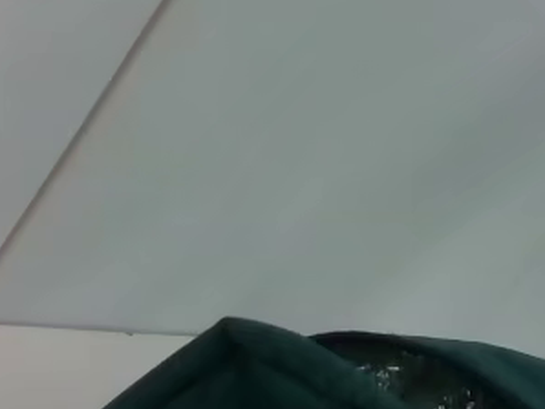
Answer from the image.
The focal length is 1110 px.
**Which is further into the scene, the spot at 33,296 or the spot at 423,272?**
the spot at 423,272

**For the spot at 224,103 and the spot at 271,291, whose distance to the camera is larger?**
the spot at 271,291

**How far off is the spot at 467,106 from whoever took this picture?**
roughly 52.1 cm

